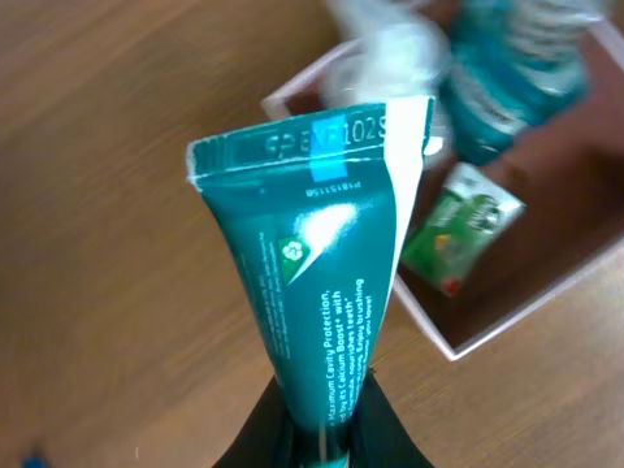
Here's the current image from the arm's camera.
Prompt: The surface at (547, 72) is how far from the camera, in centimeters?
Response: Roughly 19.8 cm.

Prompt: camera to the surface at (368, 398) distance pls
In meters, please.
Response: I'd say 0.074 m.

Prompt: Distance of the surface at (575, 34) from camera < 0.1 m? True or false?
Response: False

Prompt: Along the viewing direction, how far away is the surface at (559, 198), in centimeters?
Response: 32.4 cm from the camera.

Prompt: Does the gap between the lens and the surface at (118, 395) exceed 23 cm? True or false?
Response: True

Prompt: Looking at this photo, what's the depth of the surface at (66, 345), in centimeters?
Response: Estimated at 35.7 cm.

